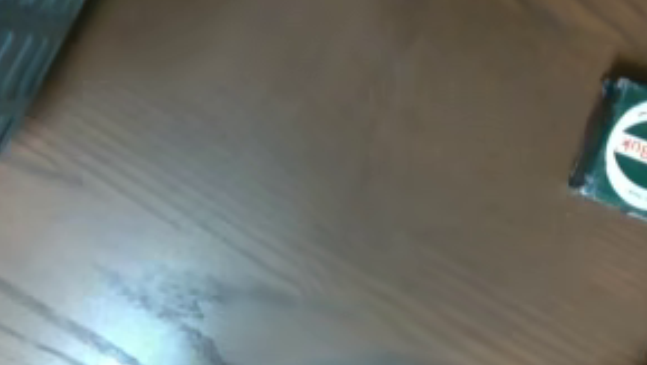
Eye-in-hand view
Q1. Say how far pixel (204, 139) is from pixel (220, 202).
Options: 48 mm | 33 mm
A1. 33 mm

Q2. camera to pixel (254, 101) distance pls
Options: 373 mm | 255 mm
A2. 373 mm

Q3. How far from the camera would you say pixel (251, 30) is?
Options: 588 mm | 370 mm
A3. 370 mm

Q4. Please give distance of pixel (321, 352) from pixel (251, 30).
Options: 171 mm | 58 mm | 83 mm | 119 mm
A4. 171 mm

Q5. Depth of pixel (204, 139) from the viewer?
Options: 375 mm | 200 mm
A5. 375 mm

